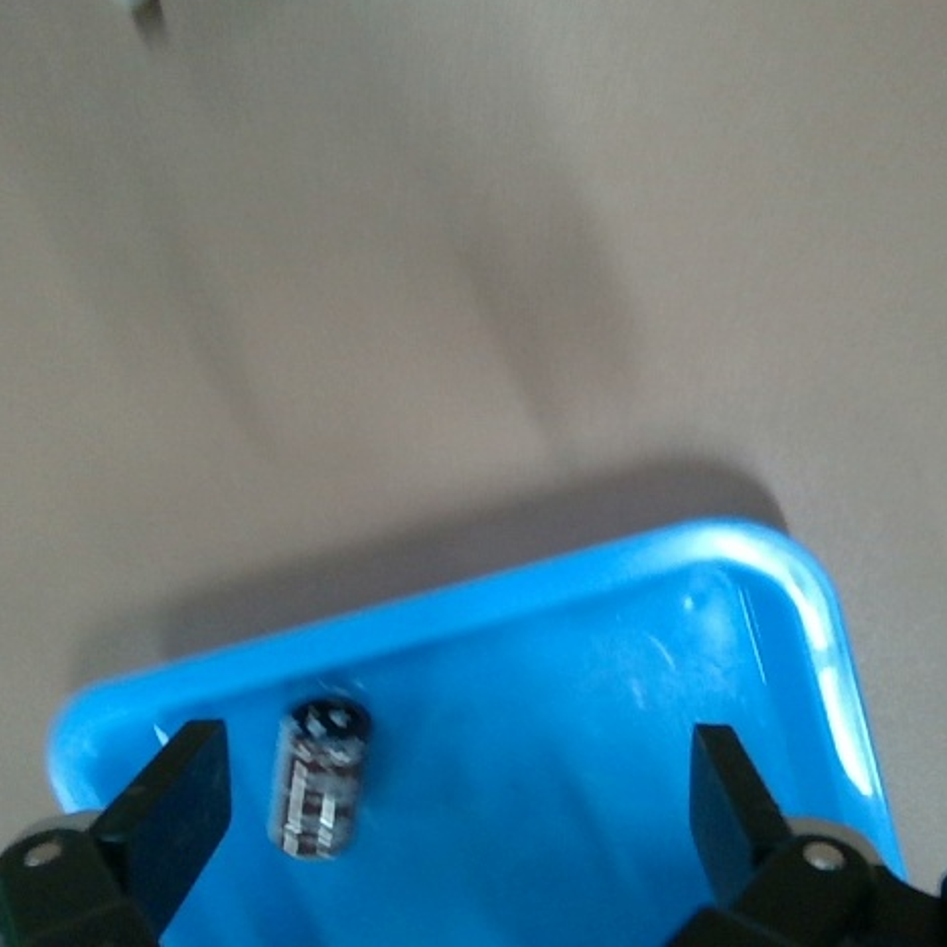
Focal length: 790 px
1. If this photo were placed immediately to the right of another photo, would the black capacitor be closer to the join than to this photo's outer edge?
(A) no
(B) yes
(B)
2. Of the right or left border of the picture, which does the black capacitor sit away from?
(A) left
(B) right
(B)
